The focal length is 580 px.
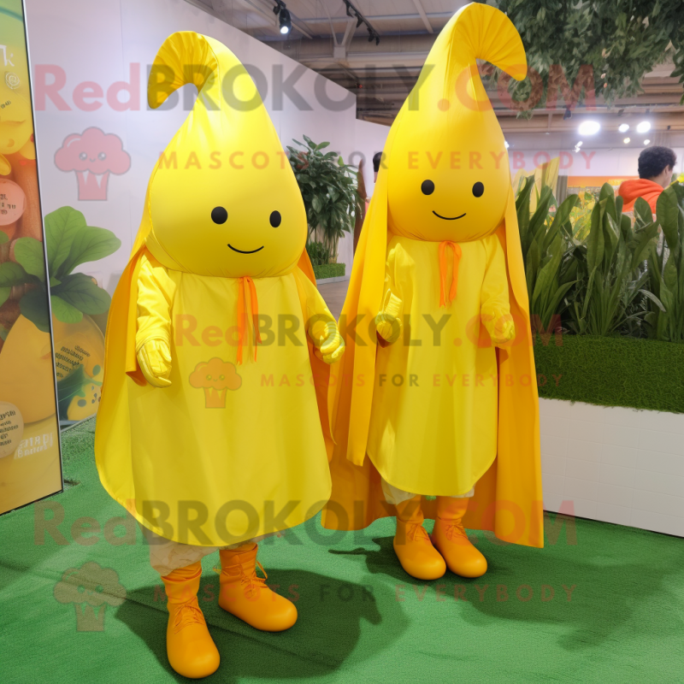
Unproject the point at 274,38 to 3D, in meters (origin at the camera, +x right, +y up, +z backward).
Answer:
(-0.55, 2.47, -4.69)

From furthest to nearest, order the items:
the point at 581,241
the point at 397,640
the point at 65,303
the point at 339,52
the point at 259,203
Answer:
the point at 339,52 > the point at 65,303 > the point at 581,241 > the point at 397,640 > the point at 259,203

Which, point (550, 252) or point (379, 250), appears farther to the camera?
point (550, 252)

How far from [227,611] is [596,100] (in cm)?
702

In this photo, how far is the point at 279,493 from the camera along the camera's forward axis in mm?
1438

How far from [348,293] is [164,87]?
0.77 metres

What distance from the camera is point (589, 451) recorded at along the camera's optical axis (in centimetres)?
221

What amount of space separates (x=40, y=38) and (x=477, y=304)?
2395 millimetres

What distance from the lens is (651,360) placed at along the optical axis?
2.12 meters

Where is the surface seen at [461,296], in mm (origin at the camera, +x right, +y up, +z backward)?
(348, 134, -1682)

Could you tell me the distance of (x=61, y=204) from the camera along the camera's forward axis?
2852 millimetres

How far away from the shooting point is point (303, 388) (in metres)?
1.46

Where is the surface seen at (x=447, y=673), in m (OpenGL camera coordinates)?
(0.27, -0.84, -1.45)

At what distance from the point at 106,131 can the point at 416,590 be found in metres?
2.68

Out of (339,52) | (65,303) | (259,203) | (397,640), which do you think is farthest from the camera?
(339,52)

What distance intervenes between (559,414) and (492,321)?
80 cm

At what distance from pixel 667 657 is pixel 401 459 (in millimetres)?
854

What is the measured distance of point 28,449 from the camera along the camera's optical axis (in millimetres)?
2225

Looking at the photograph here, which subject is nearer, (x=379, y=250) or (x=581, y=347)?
(x=379, y=250)

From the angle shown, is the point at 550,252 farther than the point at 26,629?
Yes

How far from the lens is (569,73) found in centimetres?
208

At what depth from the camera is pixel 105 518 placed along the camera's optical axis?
224 cm

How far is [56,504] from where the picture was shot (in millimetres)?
2322
